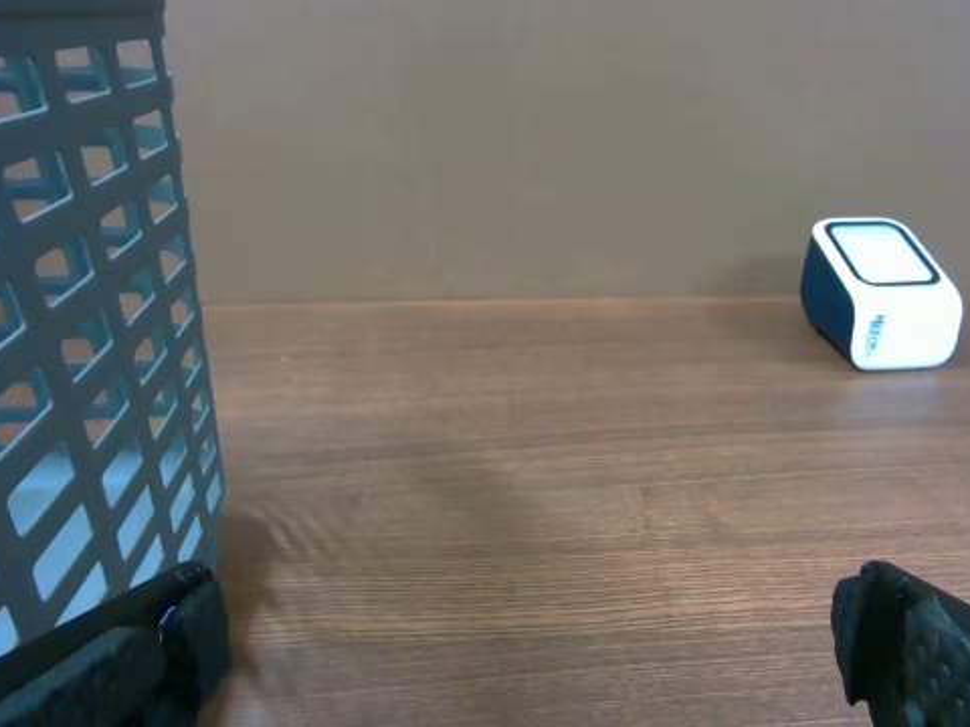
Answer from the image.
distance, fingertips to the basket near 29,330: 5.9 in
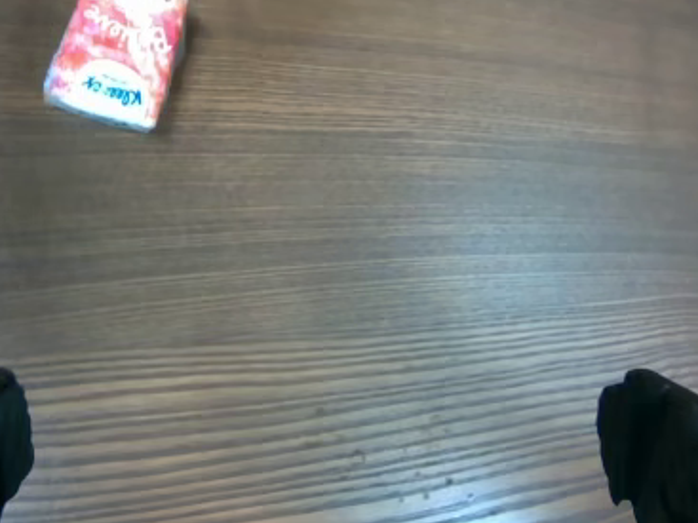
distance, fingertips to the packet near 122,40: 10.0 in
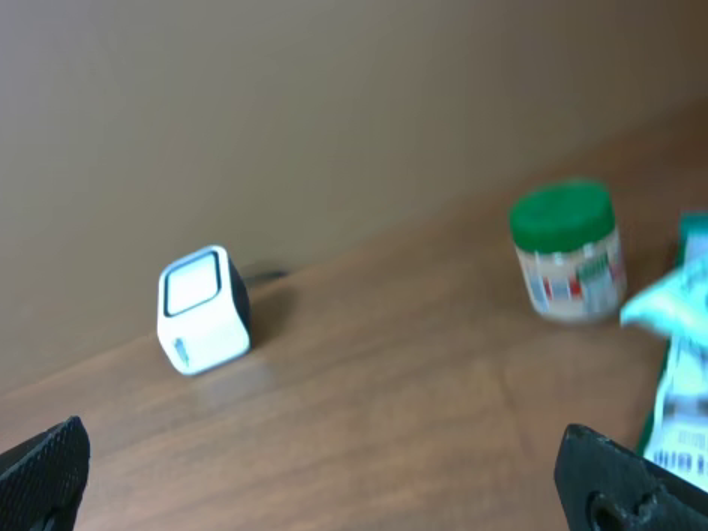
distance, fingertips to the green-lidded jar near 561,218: 11.1 in
